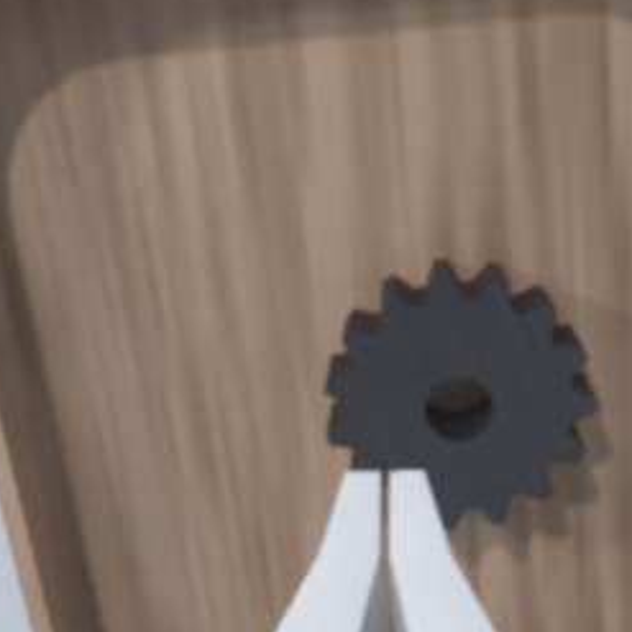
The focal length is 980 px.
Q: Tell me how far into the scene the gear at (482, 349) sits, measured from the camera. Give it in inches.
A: roughly 6.8 in
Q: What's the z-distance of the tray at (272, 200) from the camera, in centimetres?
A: roughly 18.4 cm
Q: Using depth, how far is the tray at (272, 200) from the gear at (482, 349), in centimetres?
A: roughly 4.8 cm
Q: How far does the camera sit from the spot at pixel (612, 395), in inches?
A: roughly 7.5 in
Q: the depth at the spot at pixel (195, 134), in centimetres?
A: roughly 18.2 cm
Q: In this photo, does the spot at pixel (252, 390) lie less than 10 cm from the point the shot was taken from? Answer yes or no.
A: no
